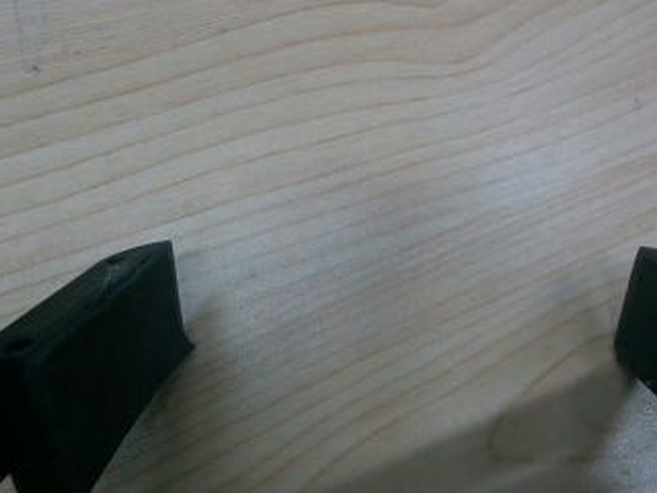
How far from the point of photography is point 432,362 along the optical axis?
0.092m

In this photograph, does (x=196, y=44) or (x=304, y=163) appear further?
(x=196, y=44)

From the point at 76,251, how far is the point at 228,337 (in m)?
0.043

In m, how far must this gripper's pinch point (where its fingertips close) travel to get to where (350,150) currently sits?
0.034

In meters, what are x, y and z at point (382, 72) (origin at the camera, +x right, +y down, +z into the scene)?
(0.016, -0.050, 0.127)

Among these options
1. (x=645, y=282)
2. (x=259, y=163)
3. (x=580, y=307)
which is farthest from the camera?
(x=259, y=163)

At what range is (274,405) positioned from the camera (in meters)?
0.091

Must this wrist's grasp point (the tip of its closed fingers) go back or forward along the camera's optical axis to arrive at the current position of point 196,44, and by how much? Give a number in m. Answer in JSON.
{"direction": "forward", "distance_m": 0.023}

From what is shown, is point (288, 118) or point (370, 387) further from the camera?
point (288, 118)

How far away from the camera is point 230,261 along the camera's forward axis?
0.105 metres

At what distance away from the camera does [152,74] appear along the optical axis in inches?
5.15

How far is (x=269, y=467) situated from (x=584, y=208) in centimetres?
9.2

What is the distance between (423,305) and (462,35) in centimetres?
8.6

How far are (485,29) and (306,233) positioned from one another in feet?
0.282

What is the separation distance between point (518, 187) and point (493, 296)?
0.099 ft

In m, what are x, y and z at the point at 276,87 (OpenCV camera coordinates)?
(-0.015, -0.045, 0.127)

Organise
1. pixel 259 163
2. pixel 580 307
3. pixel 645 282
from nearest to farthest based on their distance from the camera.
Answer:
pixel 645 282, pixel 580 307, pixel 259 163

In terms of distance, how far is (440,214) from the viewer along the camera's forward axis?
4.20 inches

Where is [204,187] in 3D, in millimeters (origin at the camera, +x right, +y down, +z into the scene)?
(-31, -15, 114)

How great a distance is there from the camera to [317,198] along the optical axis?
111 mm

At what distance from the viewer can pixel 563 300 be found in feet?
0.316

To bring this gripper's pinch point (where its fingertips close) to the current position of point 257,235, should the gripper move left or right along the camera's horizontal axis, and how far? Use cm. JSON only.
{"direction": "left", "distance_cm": 3.4}

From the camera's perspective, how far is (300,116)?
0.399 ft

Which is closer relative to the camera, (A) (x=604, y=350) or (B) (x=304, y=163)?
(A) (x=604, y=350)

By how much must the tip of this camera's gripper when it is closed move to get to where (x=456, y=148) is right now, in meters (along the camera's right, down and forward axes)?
(0.017, -0.033, 0.002)

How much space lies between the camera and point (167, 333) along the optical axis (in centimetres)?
8.1

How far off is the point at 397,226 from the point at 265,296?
0.035 m
